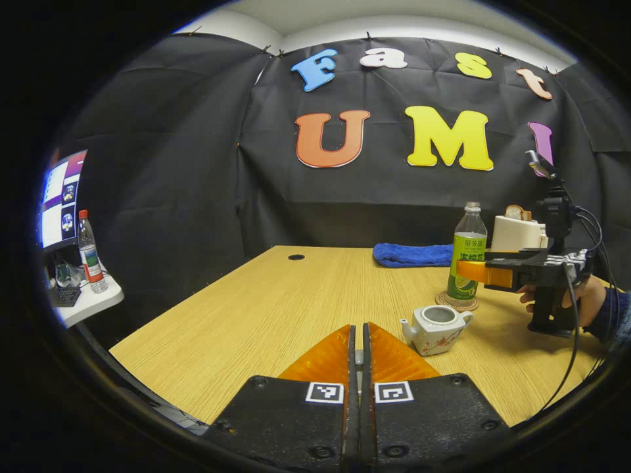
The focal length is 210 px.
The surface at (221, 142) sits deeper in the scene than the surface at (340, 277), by 258 millimetres.
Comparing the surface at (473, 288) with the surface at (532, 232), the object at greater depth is the surface at (532, 232).
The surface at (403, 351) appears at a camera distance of 94 millimetres.
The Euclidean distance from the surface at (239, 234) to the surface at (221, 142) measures 447 millimetres.
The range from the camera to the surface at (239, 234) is 851 millimetres.
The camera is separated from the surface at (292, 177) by 777 millimetres.
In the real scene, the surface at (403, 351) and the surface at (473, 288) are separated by 276 millimetres, point to point.
